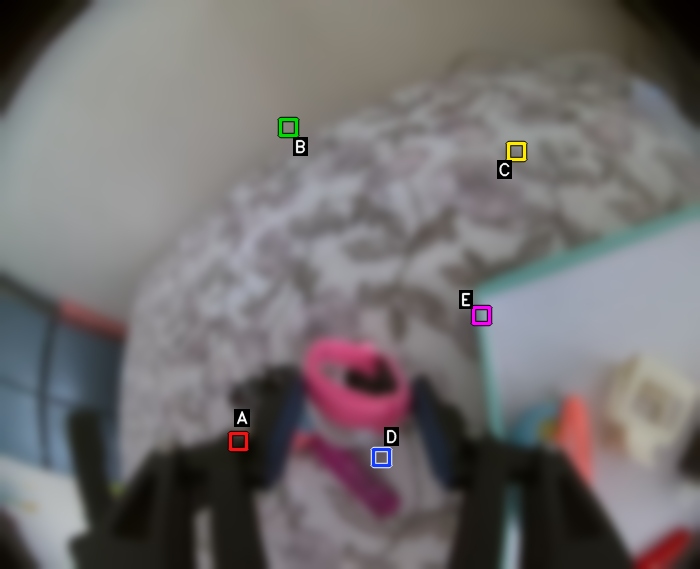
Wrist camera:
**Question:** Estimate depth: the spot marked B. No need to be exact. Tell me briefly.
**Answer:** About 34cm from the camera.

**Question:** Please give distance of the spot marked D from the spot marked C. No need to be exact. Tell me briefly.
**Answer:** About 25cm.

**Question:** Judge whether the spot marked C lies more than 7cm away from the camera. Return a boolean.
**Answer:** true

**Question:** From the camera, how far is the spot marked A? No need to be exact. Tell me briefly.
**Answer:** Its depth is about 7cm.

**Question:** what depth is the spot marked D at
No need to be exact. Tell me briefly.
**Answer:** Maybe 15cm.

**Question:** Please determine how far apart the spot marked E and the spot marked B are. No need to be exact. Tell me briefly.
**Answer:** It's about 39cm.

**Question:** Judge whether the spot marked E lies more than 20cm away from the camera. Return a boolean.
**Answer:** false

